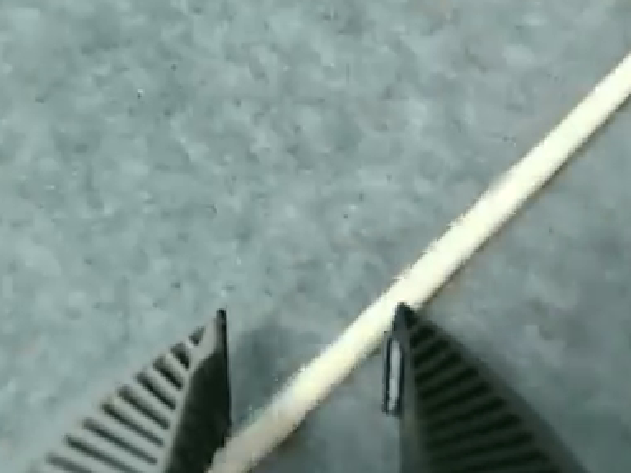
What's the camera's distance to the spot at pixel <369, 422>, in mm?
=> ~129 millimetres
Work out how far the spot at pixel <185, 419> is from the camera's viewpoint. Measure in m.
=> ~0.098 metres
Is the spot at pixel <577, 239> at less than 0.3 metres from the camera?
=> yes
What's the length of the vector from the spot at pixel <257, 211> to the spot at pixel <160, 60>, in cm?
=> ~4.4 centimetres
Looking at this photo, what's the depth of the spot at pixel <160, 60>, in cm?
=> ~16.3 centimetres
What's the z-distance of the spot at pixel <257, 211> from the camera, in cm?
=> ~14.8 centimetres
